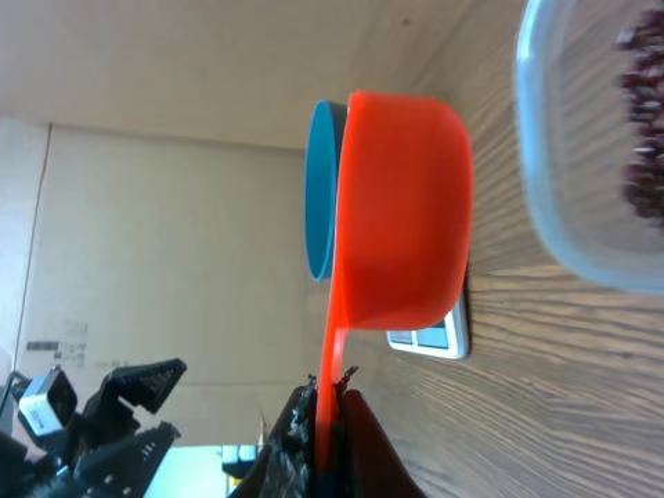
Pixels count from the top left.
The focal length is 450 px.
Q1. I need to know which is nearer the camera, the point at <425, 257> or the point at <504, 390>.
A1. point at <425, 257>

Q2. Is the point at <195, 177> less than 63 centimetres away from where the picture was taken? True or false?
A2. false

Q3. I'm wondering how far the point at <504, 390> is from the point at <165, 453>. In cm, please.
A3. 30.0

